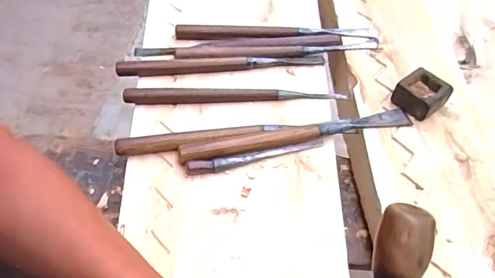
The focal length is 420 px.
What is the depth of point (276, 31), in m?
0.538
